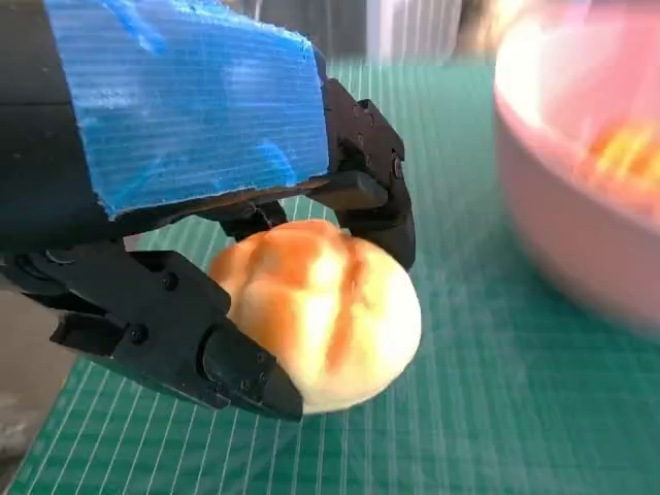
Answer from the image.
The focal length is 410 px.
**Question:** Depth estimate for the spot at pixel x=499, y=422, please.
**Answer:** Around 15.8 centimeters.

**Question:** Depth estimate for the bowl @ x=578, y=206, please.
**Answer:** Around 13.7 centimeters.

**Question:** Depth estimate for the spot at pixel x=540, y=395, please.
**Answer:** Around 16.4 centimeters.

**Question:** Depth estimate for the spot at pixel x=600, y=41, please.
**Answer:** Around 22.3 centimeters.

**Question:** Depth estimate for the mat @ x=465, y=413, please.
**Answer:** Around 16.1 centimeters.

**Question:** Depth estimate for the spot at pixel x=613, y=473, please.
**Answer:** Around 14.3 centimeters.

